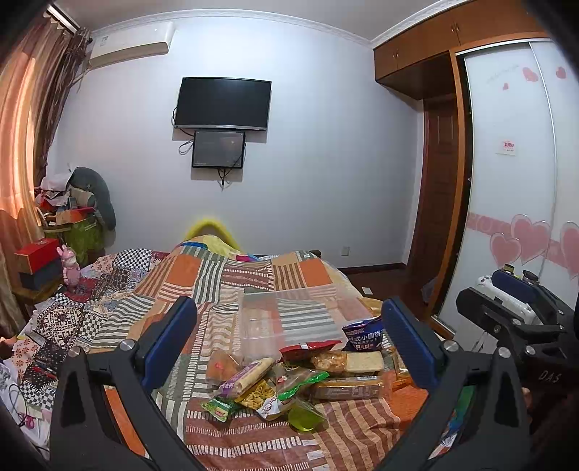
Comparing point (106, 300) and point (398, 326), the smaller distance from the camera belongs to point (398, 326).
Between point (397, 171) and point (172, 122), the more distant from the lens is point (397, 171).
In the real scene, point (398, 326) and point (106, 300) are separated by 3.2 feet, point to point.
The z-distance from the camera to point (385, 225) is 7.2 feet.
